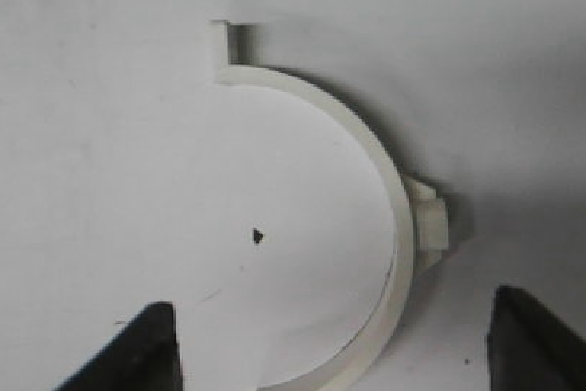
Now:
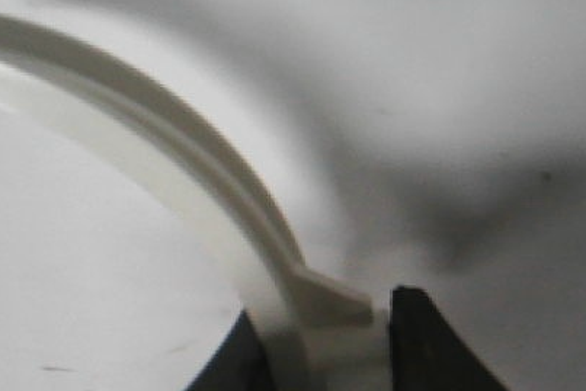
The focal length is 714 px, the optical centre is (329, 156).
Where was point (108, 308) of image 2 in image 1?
[175, 271]
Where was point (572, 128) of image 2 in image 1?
[418, 146]
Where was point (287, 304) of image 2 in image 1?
moved
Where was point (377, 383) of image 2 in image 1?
on the gripper
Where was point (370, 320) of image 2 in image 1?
on the gripper
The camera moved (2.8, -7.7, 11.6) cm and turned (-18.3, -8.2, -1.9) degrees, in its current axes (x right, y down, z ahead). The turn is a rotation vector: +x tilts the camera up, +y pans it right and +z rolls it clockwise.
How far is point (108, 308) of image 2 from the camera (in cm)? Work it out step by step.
Same point in image 1: (175, 271)
Lens distortion: small
Without the rotation = (175, 271) rotated by (18.3, 8.2, 1.9) degrees = (280, 37)
Parallax in y = 37 - 308 = -271 px
Pixels from centre = 37 - 156 = -119 px
Depth = (focal length * move down - pixels from centre * move ahead) / parallax = (714 * (-7.7) - (-119) * 11.6) / (-271) = (-5497.8 - (-1380.4)) / (-271) = -4117.4 / (-271) = 15.2 cm
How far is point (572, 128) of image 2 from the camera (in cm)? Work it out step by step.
Same point in image 1: (418, 146)
Lens distortion: small
Without the rotation = (418, 146) rotated by (18.3, 8.2, 1.9) degrees = (538, -90)
Parallax in y = -90 - 128 = -218 px
Pixels from centre = -90 - 156 = -246 px
Depth = (focal length * move down - pixels from centre * move ahead) / parallax = (714 * (-7.7) - (-246) * 11.6) / (-218) = (-5497.8 - (-2853.6)) / (-218) = -2644.2 / (-218) = 12.1 cm
